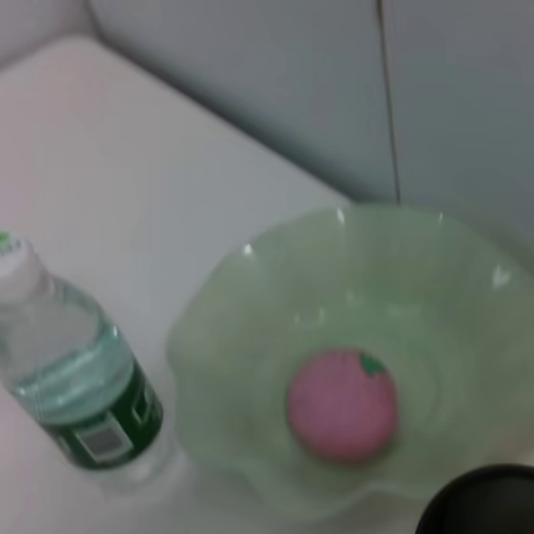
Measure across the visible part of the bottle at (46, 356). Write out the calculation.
Real size ≈ 5.8 cm
Endpoints: (8, 388), (101, 311)
Size in the image = sqrt((101 - 8)^2 + (388 - 311)^2) = 121 px
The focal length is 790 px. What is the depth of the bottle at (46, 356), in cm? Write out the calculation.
Distance from the camera = focal length * real size / size in the image = 790 * 5.8 / 121 = 37.9 cm
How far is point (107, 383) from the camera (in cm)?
40.4
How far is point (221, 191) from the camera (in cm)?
62.9
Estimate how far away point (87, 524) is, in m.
0.458
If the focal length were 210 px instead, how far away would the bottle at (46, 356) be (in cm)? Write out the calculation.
Distance from the camera = focal length * real size / size in the image = 210 * 5.8 / 121 = 10.1 cm
